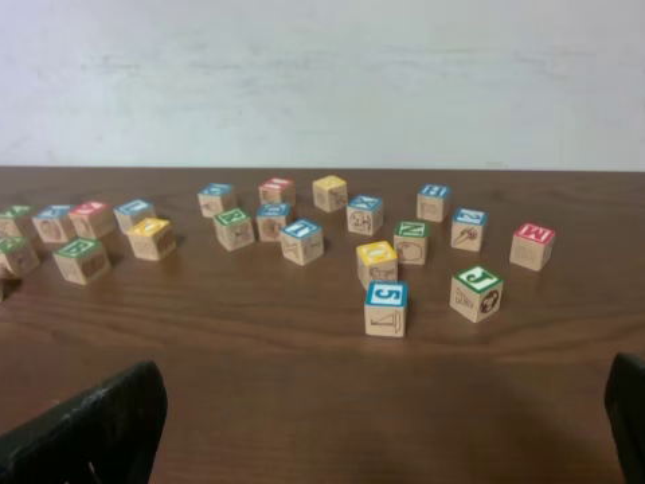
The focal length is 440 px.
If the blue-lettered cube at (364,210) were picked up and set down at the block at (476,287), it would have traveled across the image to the right.
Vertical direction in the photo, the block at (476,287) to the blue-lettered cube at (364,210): up.
